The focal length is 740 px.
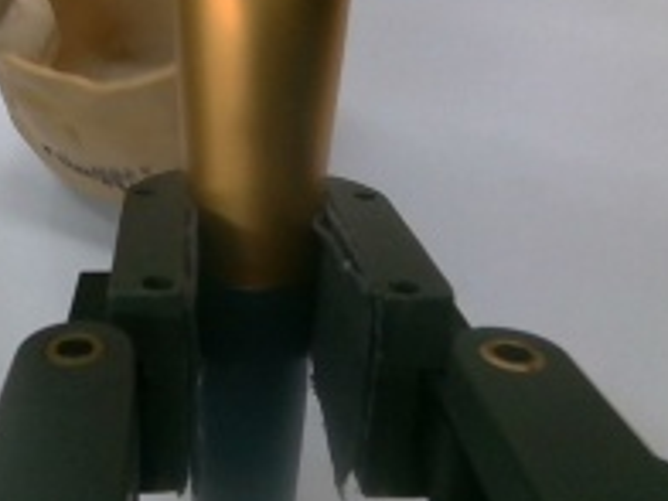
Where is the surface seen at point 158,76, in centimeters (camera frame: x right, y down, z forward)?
(-4.0, -4.0, 16.3)

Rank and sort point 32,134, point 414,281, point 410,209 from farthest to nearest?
point 410,209
point 32,134
point 414,281

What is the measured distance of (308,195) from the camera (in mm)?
81

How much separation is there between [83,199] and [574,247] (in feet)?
0.49

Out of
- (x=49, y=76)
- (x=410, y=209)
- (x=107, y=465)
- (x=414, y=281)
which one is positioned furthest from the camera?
(x=410, y=209)

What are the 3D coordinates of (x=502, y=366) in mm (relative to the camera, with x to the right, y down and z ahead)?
(15, 10, 73)

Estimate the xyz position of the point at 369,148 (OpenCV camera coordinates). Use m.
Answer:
(0.010, -0.032, 0.237)

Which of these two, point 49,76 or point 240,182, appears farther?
point 49,76

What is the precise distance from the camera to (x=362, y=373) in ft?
0.25

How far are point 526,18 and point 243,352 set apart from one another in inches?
7.97

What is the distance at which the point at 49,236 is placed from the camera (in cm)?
23.1

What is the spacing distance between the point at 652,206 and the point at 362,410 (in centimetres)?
17.1

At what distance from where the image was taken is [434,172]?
0.23 metres

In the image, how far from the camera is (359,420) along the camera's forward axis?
7.8 cm

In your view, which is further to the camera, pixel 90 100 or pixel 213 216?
pixel 90 100

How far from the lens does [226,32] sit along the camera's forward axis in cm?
7.1

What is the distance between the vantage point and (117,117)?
0.568 feet

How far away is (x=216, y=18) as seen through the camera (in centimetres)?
7.1

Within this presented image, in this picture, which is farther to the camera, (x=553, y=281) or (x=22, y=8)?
(x=553, y=281)

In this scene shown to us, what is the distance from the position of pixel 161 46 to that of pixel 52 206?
0.07m

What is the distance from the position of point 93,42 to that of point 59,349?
0.595 ft

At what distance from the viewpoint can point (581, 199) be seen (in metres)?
0.23
